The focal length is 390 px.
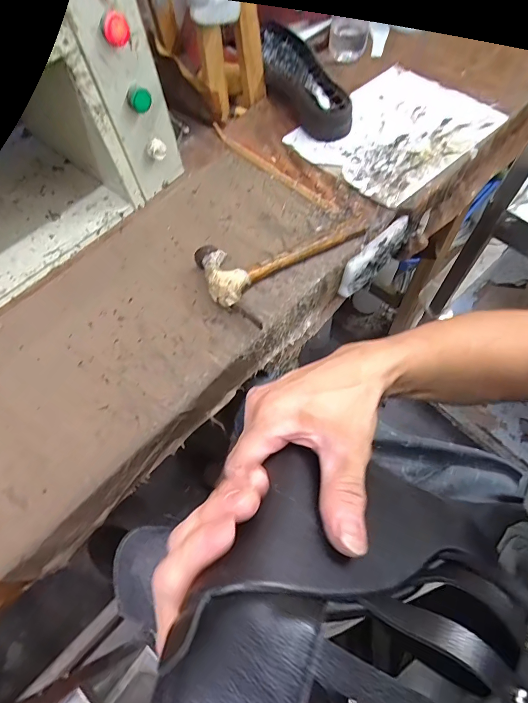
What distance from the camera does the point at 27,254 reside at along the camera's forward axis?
1.858 feet

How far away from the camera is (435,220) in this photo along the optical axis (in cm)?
65.6

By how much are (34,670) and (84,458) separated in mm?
866

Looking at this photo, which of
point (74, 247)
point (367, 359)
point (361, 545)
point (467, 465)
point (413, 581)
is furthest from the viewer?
point (74, 247)

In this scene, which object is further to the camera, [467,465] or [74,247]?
[74,247]

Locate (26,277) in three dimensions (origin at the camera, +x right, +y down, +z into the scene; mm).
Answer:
(-333, -105, 548)

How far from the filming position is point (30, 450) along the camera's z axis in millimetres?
439

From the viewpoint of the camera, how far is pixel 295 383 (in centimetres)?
24.4

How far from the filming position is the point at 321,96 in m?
0.638

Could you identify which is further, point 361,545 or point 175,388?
point 175,388

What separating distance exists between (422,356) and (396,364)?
2.2 cm

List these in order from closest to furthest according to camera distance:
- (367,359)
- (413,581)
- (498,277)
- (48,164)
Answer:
(413,581)
(367,359)
(48,164)
(498,277)

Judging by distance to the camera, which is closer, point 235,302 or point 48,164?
point 235,302

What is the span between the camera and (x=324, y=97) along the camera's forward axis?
0.635 metres

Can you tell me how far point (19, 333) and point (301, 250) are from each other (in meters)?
0.386

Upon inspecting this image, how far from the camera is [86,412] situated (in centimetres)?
45.8

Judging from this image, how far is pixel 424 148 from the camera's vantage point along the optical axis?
0.612 metres

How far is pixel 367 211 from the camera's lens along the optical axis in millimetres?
554

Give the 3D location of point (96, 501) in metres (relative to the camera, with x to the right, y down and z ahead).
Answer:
(-0.188, 0.169, 0.437)

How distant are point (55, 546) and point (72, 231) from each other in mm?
425

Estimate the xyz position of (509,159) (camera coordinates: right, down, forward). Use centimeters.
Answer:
(45.1, -35.4, 71.9)

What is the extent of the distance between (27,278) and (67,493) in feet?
1.020

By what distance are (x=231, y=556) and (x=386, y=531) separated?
3.82 inches
